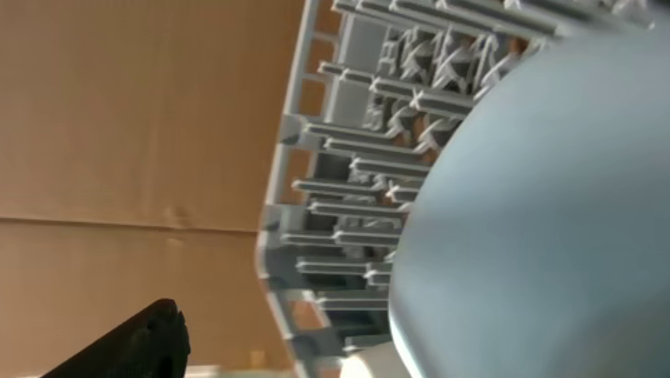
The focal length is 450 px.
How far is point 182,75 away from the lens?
0.486 m

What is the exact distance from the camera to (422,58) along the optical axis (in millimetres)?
373

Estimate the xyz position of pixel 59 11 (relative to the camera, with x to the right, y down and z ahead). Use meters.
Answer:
(-0.271, -0.174, 0.424)

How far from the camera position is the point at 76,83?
17.79 inches

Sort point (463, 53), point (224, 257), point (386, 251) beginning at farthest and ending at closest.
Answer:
point (224, 257) → point (386, 251) → point (463, 53)

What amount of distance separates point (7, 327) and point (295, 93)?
17.02 inches

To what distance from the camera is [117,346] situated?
72mm

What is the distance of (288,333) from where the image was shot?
1.220ft

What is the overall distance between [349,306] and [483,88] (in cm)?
21.5

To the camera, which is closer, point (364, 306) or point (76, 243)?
point (364, 306)

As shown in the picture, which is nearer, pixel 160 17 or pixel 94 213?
pixel 160 17

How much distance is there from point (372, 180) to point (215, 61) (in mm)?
226

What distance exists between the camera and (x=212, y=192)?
545 mm

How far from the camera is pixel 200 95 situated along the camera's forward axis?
0.500 metres

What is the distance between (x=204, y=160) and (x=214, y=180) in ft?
0.089

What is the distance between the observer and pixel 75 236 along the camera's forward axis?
1.659 ft

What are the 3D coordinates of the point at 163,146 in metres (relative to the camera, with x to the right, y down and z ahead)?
(-0.196, -0.048, 0.506)

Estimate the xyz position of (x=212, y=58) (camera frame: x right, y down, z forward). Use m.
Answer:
(-0.136, -0.145, 0.491)

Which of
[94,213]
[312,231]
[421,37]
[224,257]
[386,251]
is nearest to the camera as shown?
[421,37]

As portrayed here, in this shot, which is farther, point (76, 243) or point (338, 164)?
point (76, 243)

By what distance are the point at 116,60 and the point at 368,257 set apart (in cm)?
32.9

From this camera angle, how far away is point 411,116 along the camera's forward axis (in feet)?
1.275
